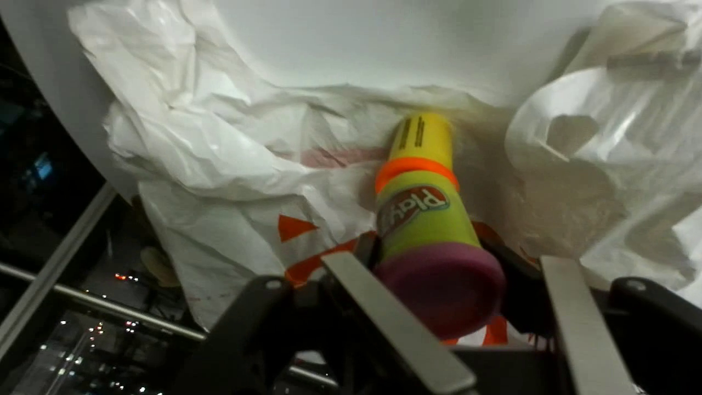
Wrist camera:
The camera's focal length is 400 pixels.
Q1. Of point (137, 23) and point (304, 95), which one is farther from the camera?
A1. point (304, 95)

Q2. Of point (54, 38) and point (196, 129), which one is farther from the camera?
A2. point (54, 38)

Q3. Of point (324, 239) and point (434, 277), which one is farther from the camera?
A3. point (324, 239)

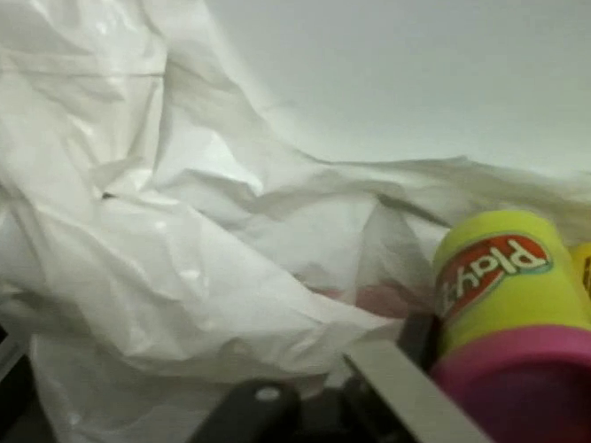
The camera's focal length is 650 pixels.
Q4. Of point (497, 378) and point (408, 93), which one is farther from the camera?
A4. point (408, 93)

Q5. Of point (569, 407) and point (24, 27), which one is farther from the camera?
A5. point (24, 27)

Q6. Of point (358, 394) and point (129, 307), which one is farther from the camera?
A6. point (129, 307)

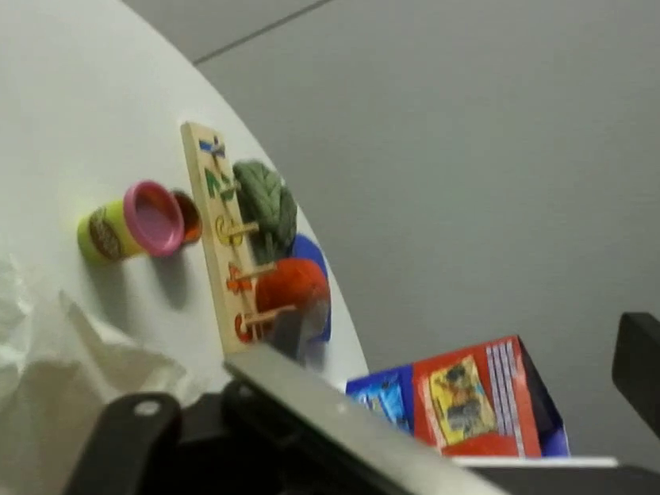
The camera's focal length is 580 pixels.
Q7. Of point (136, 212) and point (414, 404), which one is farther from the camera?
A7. point (414, 404)

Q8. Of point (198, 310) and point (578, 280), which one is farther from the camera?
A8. point (578, 280)

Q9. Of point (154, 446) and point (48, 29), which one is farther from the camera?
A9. point (48, 29)

